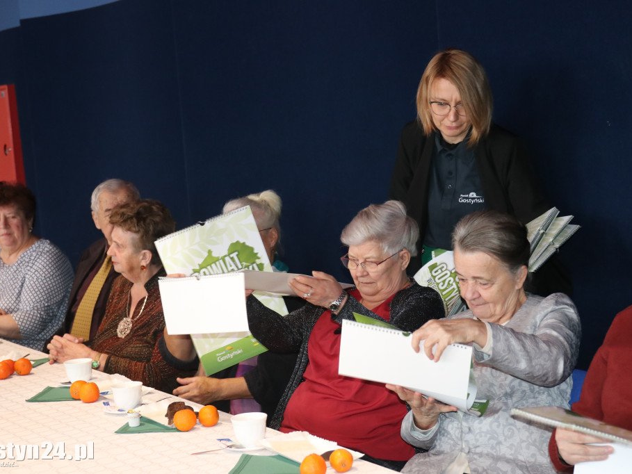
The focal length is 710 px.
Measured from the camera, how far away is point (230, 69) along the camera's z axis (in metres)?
4.52

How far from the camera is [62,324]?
394 centimetres

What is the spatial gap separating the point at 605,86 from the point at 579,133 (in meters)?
0.21

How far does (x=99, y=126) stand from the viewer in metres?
5.71

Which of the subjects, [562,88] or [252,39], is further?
[252,39]

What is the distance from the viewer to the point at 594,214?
112 inches

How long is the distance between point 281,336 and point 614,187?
1.41 metres

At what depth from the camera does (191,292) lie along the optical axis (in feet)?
7.56

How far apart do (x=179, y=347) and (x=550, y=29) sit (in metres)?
1.97

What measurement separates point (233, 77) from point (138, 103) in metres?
1.14

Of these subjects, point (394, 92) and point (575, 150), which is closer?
point (575, 150)

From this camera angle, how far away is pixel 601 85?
2.76m

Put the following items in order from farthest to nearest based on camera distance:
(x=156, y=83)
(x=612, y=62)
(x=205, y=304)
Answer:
(x=156, y=83)
(x=612, y=62)
(x=205, y=304)

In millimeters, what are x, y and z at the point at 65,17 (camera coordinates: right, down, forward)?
(-2034, -1778, 5780)

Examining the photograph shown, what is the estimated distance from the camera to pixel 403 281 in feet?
8.46

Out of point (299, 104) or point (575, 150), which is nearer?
point (575, 150)

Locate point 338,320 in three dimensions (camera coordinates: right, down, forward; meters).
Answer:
(0.08, 0.29, 2.46)

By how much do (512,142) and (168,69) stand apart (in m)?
3.04

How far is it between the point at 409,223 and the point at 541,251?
49 centimetres

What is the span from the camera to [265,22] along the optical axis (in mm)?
4262

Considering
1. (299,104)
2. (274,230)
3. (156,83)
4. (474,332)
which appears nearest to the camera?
(474,332)

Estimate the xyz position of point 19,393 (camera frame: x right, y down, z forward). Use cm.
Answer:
(-99, 52, 238)

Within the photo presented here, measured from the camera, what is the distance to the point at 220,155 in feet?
15.4
